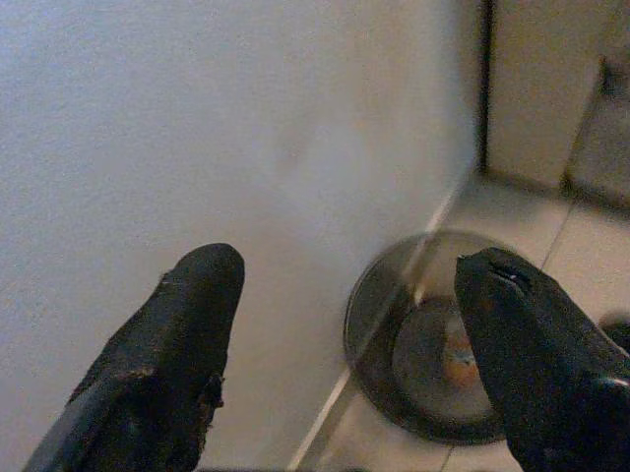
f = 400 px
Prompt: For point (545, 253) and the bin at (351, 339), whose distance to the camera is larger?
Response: point (545, 253)

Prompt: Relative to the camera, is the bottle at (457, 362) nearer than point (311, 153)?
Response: no

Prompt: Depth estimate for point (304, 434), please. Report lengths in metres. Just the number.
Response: 0.556

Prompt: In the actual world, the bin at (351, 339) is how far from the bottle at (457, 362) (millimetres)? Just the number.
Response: 177

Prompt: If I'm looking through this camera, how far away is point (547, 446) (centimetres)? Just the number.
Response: 6.3

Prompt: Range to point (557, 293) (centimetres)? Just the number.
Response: 7.3

